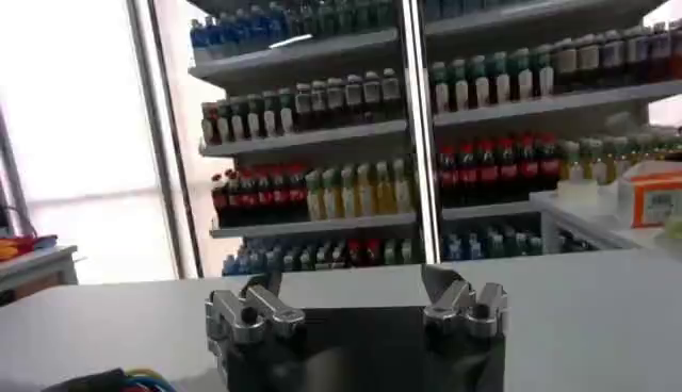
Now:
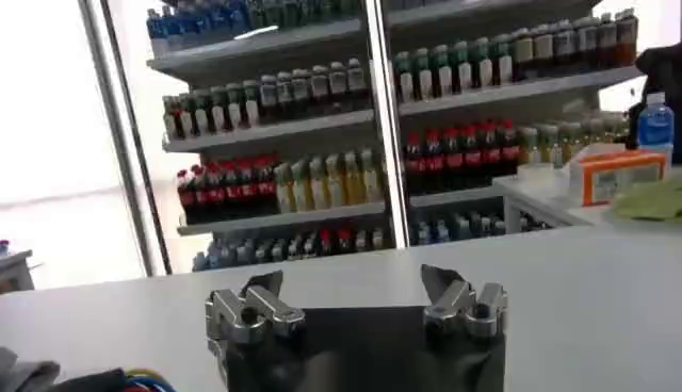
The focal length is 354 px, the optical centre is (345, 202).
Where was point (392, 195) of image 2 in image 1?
[423, 206]
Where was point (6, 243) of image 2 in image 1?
[55, 237]
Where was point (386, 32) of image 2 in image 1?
[422, 42]
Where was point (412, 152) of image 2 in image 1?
[445, 164]
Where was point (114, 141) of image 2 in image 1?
[154, 144]
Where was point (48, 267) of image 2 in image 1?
[91, 262]
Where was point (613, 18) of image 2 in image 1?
[667, 28]
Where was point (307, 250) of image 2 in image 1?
[335, 258]
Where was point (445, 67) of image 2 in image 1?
[483, 78]
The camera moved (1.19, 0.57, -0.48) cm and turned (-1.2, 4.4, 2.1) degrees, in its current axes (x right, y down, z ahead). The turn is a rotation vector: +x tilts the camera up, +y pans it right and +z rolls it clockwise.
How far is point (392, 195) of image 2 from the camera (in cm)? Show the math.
Match in image 1: (423, 206)
Lens distortion: small
With the camera's turn undone = (423, 206) rotated by (1.2, -4.4, -2.1) degrees = (395, 196)
Shift in x = 395 - 392 = 3 px, too small to triangulate
Depth by eye ≈ 126.9 cm
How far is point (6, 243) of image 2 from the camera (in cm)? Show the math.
Match in image 1: (55, 237)
Lens distortion: small
With the camera's turn undone = (55, 237) rotated by (1.2, -4.4, -2.1) degrees = (9, 244)
Shift in x = 9 - 6 = 3 px, too small to triangulate
Depth by eye ≈ 126.3 cm
